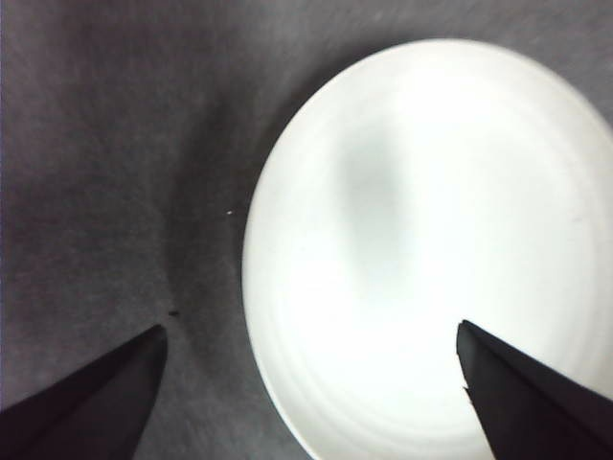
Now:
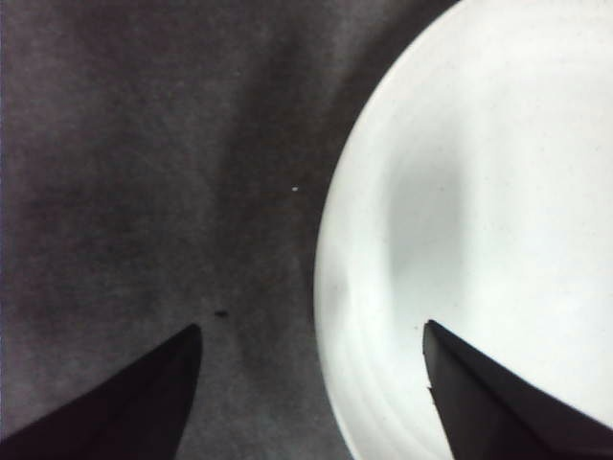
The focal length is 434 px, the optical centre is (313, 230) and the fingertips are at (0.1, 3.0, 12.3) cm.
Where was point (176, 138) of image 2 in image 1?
[134, 177]
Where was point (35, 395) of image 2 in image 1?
[21, 386]
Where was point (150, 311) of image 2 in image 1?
[116, 314]
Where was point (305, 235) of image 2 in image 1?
[238, 248]
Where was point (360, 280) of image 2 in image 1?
[283, 283]
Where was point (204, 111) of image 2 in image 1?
[156, 157]
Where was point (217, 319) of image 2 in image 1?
[171, 318]
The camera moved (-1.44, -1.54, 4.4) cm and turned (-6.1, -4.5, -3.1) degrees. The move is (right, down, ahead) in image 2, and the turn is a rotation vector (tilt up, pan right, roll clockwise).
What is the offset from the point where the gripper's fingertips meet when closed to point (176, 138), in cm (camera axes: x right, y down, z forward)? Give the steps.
Match in image 1: (134, 177)
Lens distortion: small
With the camera's turn undone = (134, 177) rotated by (6.1, 4.5, 3.1) degrees = (174, 123)
Parallax in y = 123 - 138 = -15 px
Pixels from centre = 123 - 230 = -107 px
Depth = (focal length * move down - pixels from centre * move ahead) / parallax = (434 * (-1.54) - (-107) * 4.4) / (-15) = (-668.36 - (-470.8)) / (-15) = -197.56 / (-15) = 13.2 cm
Right of the camera = (x - centre x) * depth / focal length = (176 - 313) * 13.2 / 434 = -4.2 cm
Down from the camera = (y - centre y) * depth / focal length = (138 - 230) * 13.2 / 434 = -2.8 cm
From the fingertips = (right, down, depth) - fingertips = (-4.2, -2.8, 13.2) - (0.1, 3.0, 12.3) = (-4.3, -5.8, 0.9) cm
Would the fingertips close on that exact spot? no
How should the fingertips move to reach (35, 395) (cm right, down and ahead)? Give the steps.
Match in image 1: (21, 386)
Lens distortion: small
With the camera's turn undone = (21, 386) rotated by (6.1, 4.5, 3.1) degrees = (69, 316)
Parallax in y = 316 - 395 = -79 px
Pixels from centre = 316 - 230 = 86 px
Depth = (focal length * move down - pixels from centre * move ahead) / parallax = (434 * (-1.54) - 86 * 4.4) / (-79) = (-668.36 - 378.4) / (-79) = -1046.76 / (-79) = 13.3 cm
Right of the camera = (x - centre x) * depth / focal length = (35 - 313) * 13.3 / 434 = -8.5 cm
Down from the camera = (y - centre y) * depth / focal length = (395 - 230) * 13.3 / 434 = 5.1 cm
From the fingertips = (right, down, depth) - fingertips = (-8.5, 5.1, 13.3) - (0.1, 3.0, 12.3) = (-8.6, 2.1, 1.0) cm
Would the fingertips close on that exact spot? no
